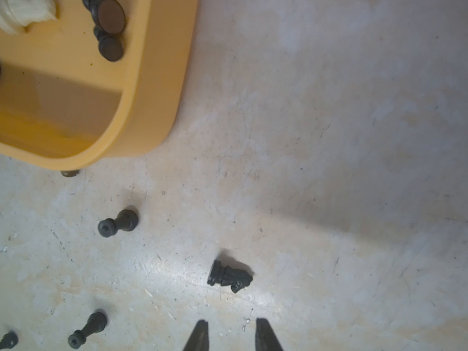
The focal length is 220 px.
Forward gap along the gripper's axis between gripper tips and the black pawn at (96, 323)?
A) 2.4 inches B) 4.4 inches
A)
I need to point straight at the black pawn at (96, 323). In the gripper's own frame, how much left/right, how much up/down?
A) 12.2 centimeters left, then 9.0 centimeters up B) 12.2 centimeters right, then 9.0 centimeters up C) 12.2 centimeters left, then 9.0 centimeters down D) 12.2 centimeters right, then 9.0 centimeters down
C)
